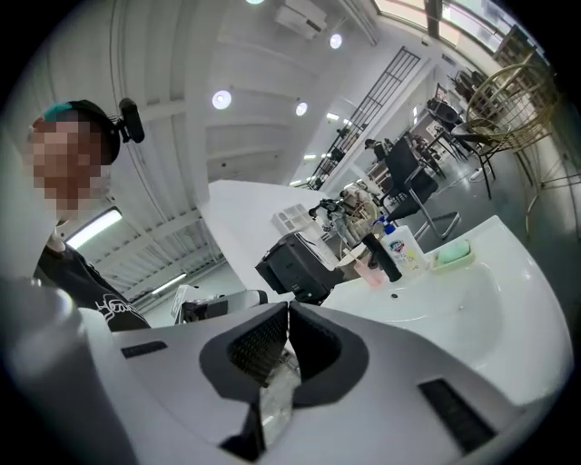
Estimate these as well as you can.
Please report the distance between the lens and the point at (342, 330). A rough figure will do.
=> The point at (342, 330) sits about 6 cm away.
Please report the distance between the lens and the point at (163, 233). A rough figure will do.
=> The point at (163, 233) sits about 194 cm away.
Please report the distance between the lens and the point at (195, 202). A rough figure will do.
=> The point at (195, 202) sits about 201 cm away.
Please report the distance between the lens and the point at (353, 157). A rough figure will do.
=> The point at (353, 157) sits about 460 cm away.
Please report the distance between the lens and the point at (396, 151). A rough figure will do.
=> The point at (396, 151) sits about 108 cm away.
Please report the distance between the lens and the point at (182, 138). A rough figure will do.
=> The point at (182, 138) sits about 107 cm away.
